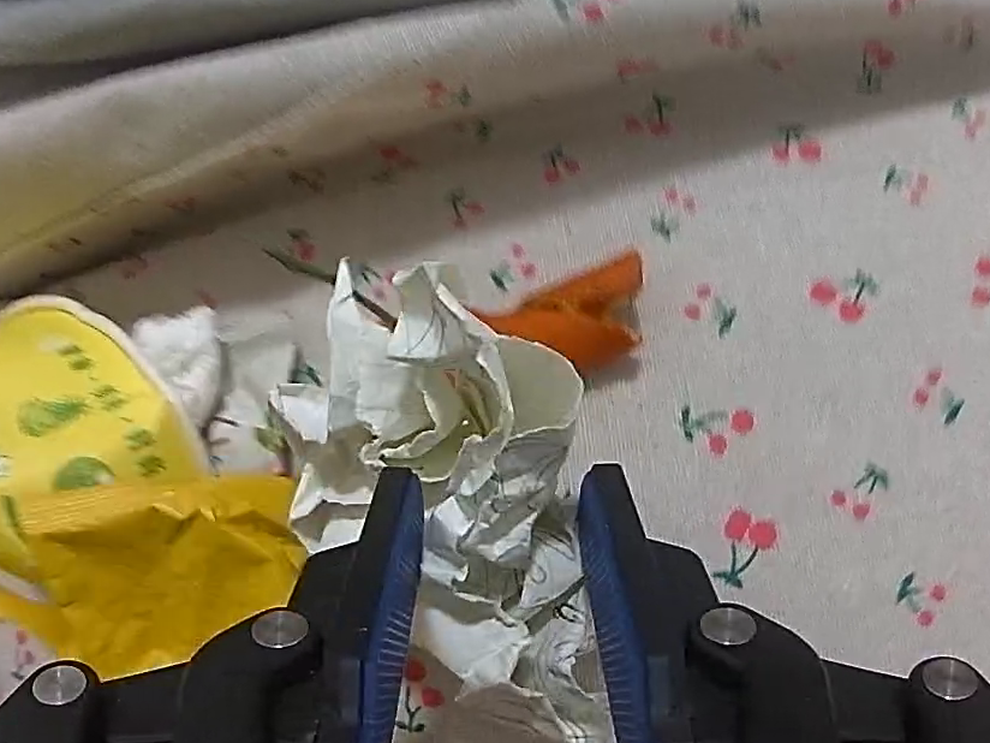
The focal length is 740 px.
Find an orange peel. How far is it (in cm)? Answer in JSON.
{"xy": [572, 315], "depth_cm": 17.9}
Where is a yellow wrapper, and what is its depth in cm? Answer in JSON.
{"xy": [162, 574], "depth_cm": 14.4}
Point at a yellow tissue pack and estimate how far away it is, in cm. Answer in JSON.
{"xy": [40, 418], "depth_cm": 16.2}
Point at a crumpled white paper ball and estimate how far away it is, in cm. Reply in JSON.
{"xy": [449, 418], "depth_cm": 12.8}
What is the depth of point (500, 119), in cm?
22.5
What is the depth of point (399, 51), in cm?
18.2
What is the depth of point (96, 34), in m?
0.185
